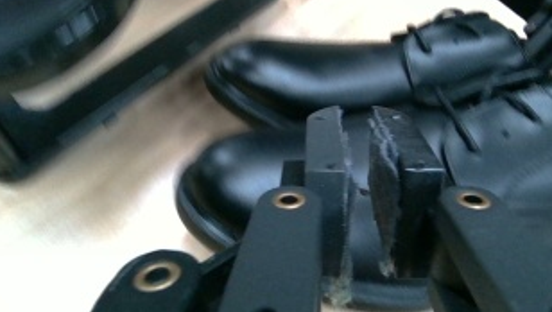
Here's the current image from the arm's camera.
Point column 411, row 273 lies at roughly 8.8 centimetres from the camera.
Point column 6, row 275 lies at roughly 22.5 centimetres from the camera.
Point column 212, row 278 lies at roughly 6.8 centimetres from the camera.
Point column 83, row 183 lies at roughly 25.4 centimetres from the camera.
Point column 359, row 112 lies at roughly 23.1 centimetres from the camera.
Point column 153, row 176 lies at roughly 26.5 centimetres from the camera.
